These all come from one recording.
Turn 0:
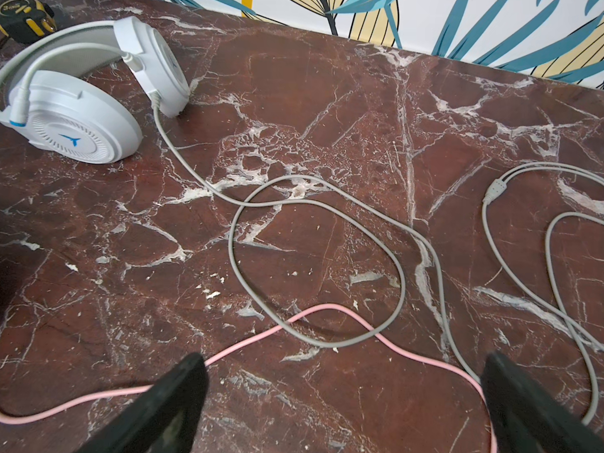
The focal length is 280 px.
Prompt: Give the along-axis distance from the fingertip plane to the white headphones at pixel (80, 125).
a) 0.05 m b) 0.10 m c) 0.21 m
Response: c

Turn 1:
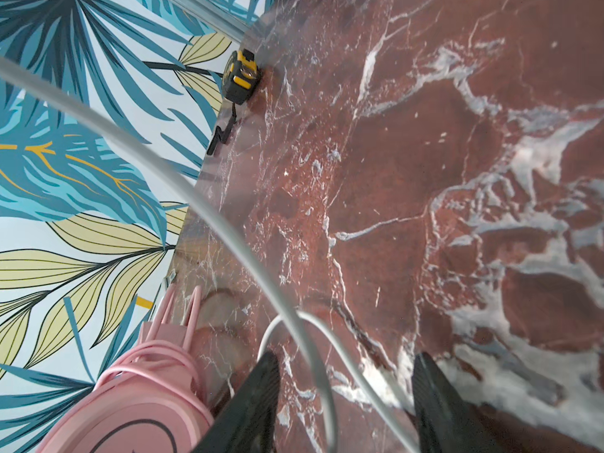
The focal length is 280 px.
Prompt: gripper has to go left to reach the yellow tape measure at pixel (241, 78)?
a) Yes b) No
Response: a

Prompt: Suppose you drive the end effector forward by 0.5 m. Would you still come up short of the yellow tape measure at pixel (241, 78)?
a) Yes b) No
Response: b

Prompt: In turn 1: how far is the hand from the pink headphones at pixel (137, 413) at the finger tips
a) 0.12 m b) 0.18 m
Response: b

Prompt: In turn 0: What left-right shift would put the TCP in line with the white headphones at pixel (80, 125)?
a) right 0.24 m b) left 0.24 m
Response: b

